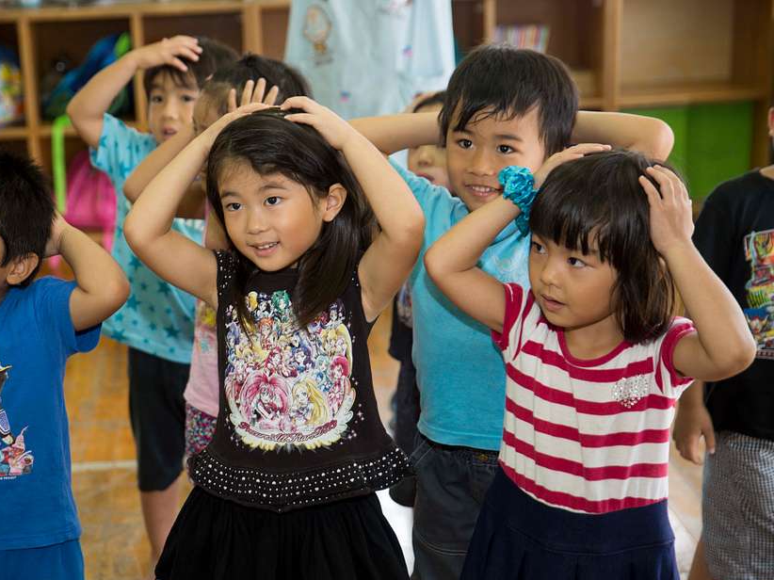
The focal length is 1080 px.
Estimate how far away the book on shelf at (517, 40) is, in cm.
521.1
